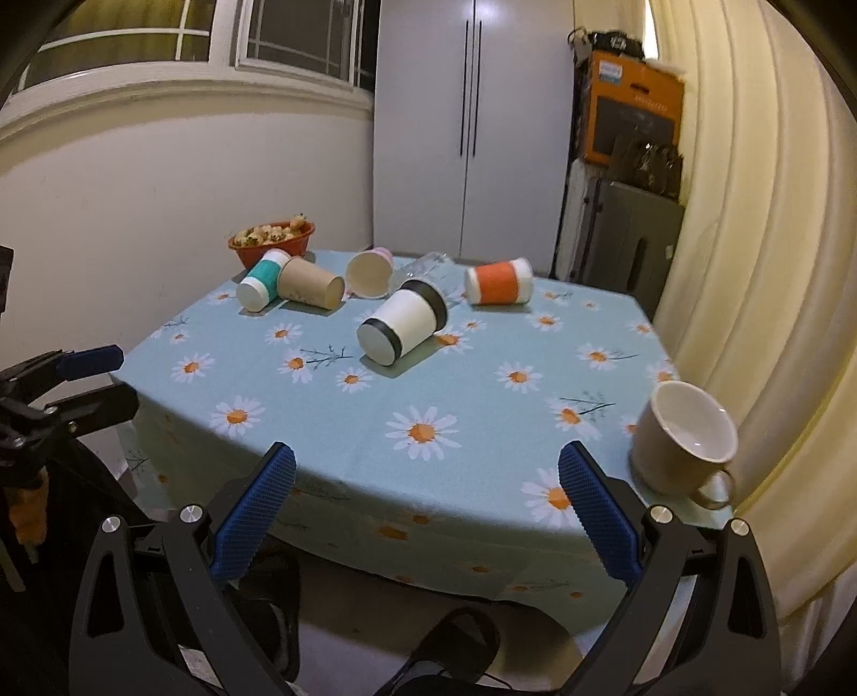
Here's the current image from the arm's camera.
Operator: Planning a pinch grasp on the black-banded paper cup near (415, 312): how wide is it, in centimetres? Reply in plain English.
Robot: In reality, the black-banded paper cup near (415, 312) is 5.9 centimetres wide.
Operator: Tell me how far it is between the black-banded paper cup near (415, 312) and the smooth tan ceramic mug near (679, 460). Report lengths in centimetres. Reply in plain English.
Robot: Taking depth into account, the black-banded paper cup near (415, 312) and the smooth tan ceramic mug near (679, 460) are 29.4 centimetres apart.
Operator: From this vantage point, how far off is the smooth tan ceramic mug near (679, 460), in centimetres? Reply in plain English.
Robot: The distance between the lens and the smooth tan ceramic mug near (679, 460) is 18.4 centimetres.
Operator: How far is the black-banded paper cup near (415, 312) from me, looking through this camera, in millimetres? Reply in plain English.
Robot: From the lens, the black-banded paper cup near (415, 312) is about 354 millimetres away.
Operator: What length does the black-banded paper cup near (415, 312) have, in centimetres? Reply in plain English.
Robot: At its longest, the black-banded paper cup near (415, 312) measures roughly 10.8 centimetres.
